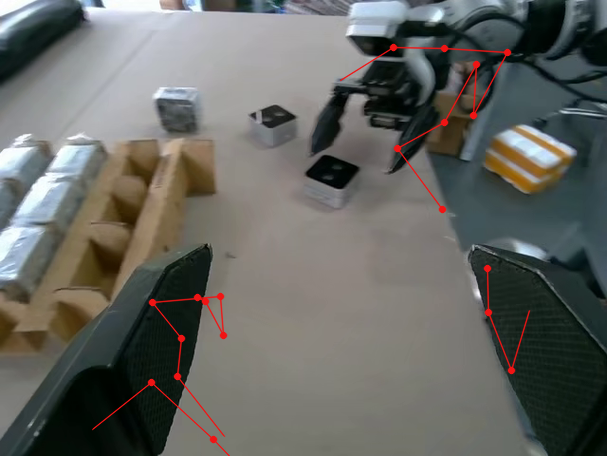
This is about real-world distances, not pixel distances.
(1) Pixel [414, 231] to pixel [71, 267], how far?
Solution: About 241 millimeters.
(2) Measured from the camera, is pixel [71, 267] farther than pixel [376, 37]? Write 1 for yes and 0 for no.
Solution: 0
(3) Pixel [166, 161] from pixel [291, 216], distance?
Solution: About 109 millimeters.
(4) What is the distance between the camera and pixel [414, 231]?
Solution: About 299 millimeters.
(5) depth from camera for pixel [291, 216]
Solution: About 308 millimeters.
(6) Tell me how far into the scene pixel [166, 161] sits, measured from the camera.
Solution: About 297 millimeters.
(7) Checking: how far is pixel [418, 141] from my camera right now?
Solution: About 312 millimeters.
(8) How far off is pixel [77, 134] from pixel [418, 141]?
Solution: About 335 millimeters.
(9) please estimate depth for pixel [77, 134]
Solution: About 376 millimeters.
